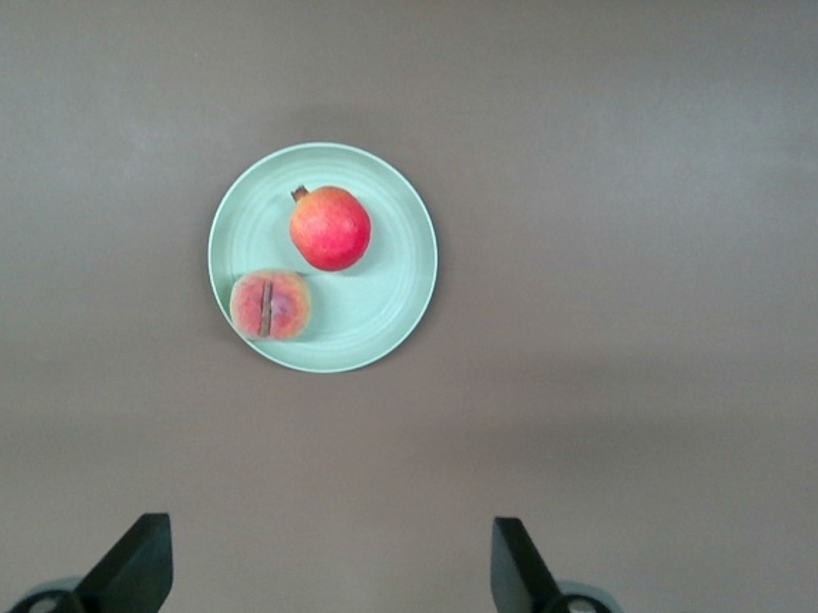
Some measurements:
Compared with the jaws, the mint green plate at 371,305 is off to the right.
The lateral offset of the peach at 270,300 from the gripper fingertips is eighty millimetres left.
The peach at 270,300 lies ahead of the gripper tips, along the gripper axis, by three hundred fifty-one millimetres.
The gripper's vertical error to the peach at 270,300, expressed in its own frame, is forty-seven millimetres up.
